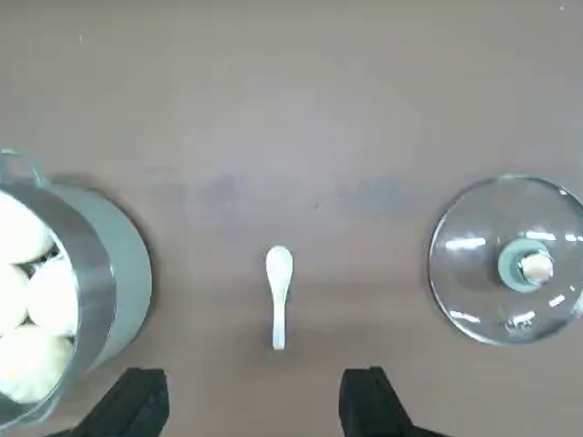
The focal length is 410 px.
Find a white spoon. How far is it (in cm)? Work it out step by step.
Pixel: (278, 260)
Opposite edges: (279, 246), (279, 349)
Span in the image = 349 − 246 = 103 px
True span ≈ 14.2 cm
Depth = focal length × true span / span in the image = 410 × 14.2 / 103 = 56.5 cm
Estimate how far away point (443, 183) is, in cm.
55.5
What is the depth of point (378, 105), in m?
0.547
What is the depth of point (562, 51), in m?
0.541
